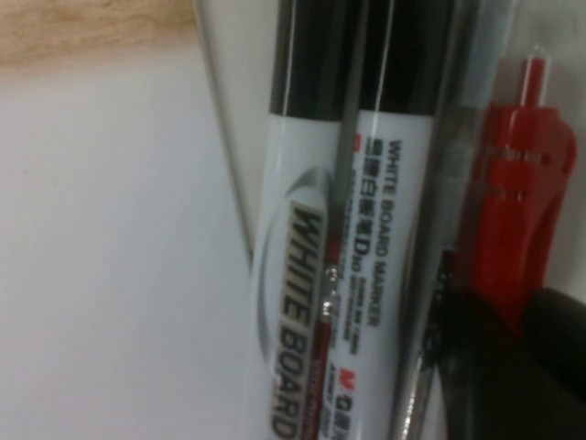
Query: The surface at (481, 322) and the surface at (559, 45): how much farther off is the second one?
Result: 2.2 centimeters.
Query: Work out how far the red pen at (524, 175) is from the camera's viewpoint.
1) 16.4 centimeters
2) 10.9 centimeters
3) 7.3 centimeters
Result: 2)
Query: Say the depth of the markers at (307, 276).
1) 18.3 centimeters
2) 10.2 centimeters
3) 33.0 centimeters
Result: 2)
Query: Which of the surface at (527, 193) and the surface at (95, 203) is at the greater distance from the camera?
1) the surface at (527, 193)
2) the surface at (95, 203)
Result: 2)
Query: Estimate, in the real 3D scene, the distance from the markers at (307, 276) to the red pen at (524, 175).
1) 1.6 centimeters
2) 2.3 centimeters
3) 3.3 centimeters
4) 4.8 centimeters
Result: 4)
